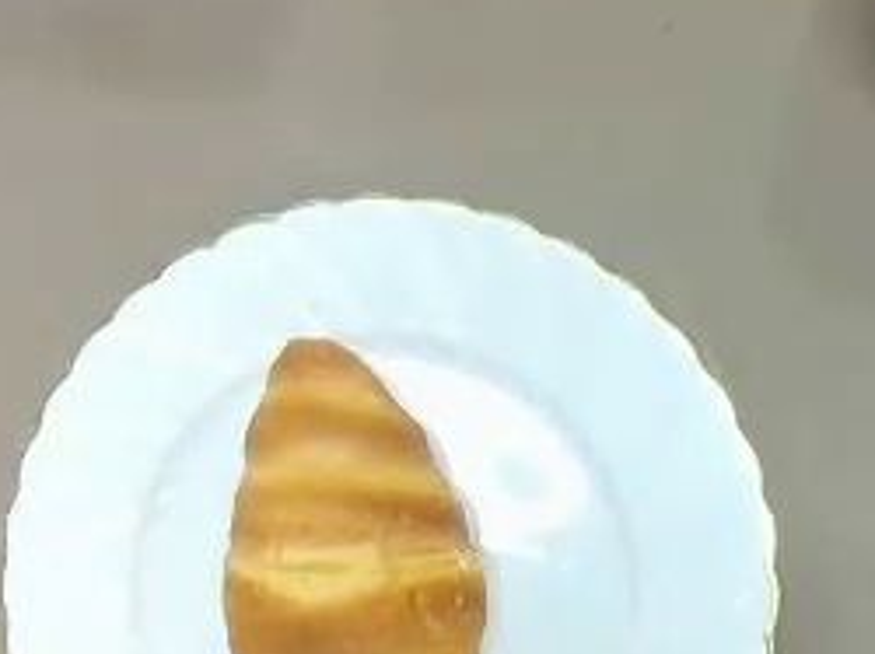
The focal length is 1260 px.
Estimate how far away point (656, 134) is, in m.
0.364
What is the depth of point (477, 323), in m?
0.353
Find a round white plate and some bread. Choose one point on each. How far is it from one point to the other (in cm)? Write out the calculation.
Round white plate: at (589, 442), depth ≈ 35.2 cm
Bread: at (355, 571), depth ≈ 31.8 cm
Offset in the image plane ≈ 7.0 cm
Depth offset = 35.2 − 31.8 = 3.4 cm
Total distance = √(offset in the image plane² + depth offset²) = √(7.0² + 3.4²) = 7.8 cm
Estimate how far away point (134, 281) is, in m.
0.368
